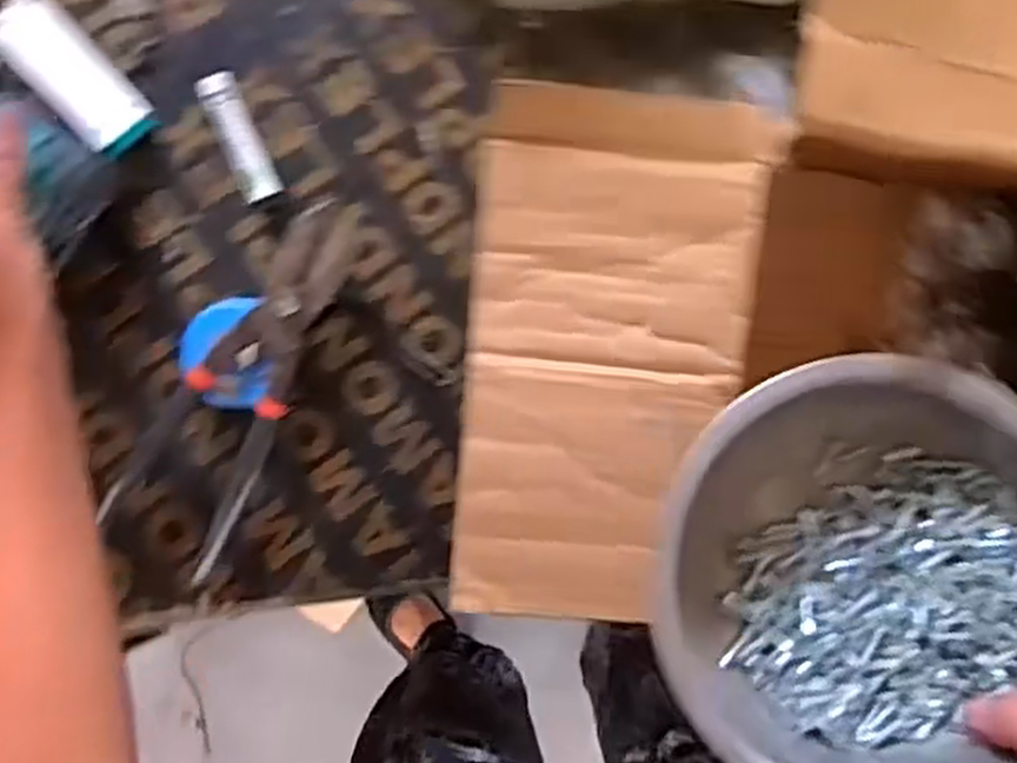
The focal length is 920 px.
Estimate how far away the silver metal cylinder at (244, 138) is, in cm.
61.4
